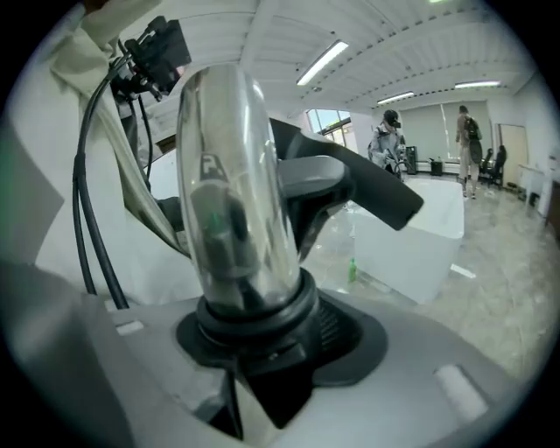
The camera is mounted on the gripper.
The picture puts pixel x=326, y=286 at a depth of 1.043 meters.
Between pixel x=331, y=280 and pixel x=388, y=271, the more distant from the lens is pixel x=331, y=280.
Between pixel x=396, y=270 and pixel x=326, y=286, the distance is 0.567 meters.
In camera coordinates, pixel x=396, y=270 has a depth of 0.709 meters.
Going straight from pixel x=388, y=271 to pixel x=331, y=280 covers 0.488 meters.
